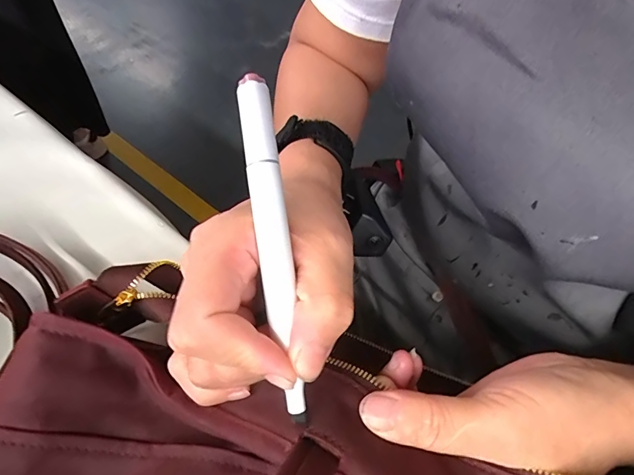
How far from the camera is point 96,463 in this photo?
0.173 m

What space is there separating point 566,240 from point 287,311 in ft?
0.397

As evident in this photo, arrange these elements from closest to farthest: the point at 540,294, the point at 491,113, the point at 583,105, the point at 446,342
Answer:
the point at 583,105
the point at 491,113
the point at 540,294
the point at 446,342

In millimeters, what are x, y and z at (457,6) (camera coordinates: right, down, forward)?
(60, -98, 175)

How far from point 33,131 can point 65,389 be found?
0.739 feet

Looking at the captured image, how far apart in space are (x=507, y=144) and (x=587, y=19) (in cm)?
5.0

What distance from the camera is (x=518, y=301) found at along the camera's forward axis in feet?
0.865

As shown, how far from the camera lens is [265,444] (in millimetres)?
158

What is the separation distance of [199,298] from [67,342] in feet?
0.265

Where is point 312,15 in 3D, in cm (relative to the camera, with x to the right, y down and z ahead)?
(-0.4, -17.7, 32.7)

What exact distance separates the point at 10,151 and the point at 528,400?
1.142 feet

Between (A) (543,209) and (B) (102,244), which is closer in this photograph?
(A) (543,209)

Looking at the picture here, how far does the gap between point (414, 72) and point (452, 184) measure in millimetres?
85

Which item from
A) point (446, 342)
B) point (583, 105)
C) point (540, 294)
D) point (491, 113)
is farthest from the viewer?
point (446, 342)

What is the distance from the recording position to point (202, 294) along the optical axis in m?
0.139

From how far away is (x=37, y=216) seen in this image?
265 mm

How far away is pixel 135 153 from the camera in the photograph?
1.356m

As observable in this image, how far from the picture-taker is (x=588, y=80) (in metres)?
0.153

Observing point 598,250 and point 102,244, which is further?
point 102,244

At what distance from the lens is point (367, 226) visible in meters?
0.267

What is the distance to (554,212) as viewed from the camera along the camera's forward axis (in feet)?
0.562

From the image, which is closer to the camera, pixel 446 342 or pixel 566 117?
pixel 566 117

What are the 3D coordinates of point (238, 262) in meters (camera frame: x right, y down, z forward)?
(-0.029, 0.009, 0.153)
